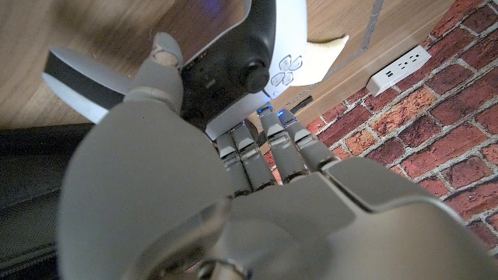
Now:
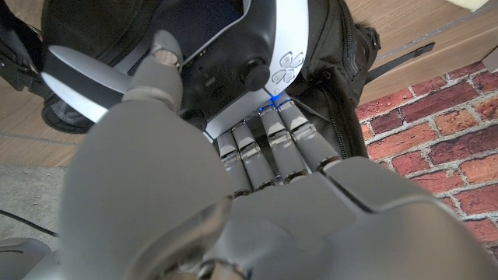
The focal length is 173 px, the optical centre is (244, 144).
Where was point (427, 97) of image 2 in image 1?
[336, 122]
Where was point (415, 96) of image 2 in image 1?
[326, 123]
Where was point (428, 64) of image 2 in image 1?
[322, 103]
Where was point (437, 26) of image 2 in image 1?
[304, 89]
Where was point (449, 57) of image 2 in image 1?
[335, 94]
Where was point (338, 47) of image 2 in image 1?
hidden
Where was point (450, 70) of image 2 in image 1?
[347, 97]
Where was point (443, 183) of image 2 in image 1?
hidden
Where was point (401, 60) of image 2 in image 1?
[293, 111]
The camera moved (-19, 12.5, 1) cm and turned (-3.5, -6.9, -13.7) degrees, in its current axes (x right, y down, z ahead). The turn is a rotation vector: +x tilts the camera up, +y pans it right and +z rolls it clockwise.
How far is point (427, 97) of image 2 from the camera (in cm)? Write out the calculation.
Same point in image 1: (336, 122)
Lens distortion: small
With the camera's turn undone = (336, 122) rotated by (3.5, 6.9, 13.7) degrees = (369, 136)
Disparity in x = 369 − 427 = -58 px
Pixels from centre = 369 − 244 = 125 px
Depth = (focal length × move right − pixels from centre × move ahead) / disparity = (173 × (-19) − 125 × 1) / (-58) = (-3287 − 125) / (-58) = -3412 / (-58) = 58.8 cm
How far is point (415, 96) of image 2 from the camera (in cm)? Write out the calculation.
Same point in image 1: (326, 123)
Lens distortion: small
With the camera's turn undone = (326, 123) rotated by (3.5, 6.9, 13.7) degrees = (358, 135)
Disparity in x = 358 − 415 = -57 px
Pixels from centre = 358 − 244 = 114 px
Depth = (focal length × move right − pixels from centre × move ahead) / disparity = (173 × (-19) − 114 × 1) / (-57) = (-3287 − 114) / (-57) = -3401 / (-57) = 59.7 cm
